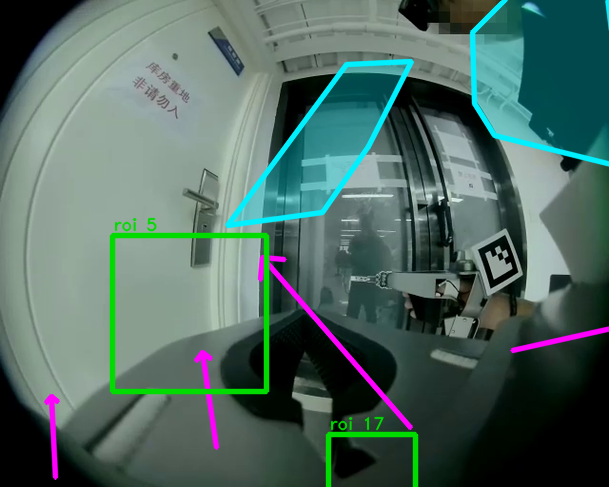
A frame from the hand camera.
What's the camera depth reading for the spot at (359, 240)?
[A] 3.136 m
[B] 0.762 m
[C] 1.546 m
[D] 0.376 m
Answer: B
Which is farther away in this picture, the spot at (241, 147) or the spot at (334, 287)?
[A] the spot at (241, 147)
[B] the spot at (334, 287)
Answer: B
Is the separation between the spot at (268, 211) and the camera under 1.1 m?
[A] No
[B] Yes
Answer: B
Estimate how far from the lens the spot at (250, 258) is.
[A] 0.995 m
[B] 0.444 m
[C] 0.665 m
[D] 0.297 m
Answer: C
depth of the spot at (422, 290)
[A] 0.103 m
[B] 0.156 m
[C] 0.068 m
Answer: B
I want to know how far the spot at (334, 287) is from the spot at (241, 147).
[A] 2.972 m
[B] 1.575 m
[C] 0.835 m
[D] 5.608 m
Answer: C
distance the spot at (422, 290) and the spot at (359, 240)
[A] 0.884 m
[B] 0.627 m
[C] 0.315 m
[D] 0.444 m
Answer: B
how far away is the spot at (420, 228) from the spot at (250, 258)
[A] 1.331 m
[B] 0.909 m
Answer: B
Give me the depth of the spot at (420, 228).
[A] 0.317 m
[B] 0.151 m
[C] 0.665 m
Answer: C
